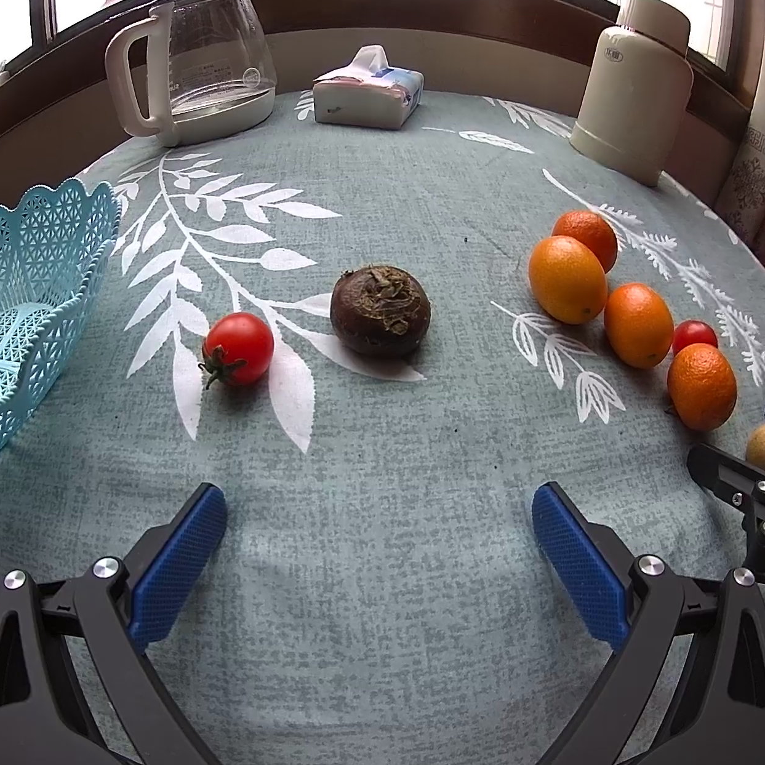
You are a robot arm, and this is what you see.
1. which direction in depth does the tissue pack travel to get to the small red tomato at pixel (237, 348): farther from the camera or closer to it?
closer
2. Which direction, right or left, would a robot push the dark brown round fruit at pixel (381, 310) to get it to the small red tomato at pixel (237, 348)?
left
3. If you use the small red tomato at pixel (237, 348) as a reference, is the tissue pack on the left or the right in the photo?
right
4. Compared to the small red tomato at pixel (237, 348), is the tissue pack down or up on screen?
up
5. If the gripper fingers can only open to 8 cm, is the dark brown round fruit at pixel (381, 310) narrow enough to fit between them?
yes
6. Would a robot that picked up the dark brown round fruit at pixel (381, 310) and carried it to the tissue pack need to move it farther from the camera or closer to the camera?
farther
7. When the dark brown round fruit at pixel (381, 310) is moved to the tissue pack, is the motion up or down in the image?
up
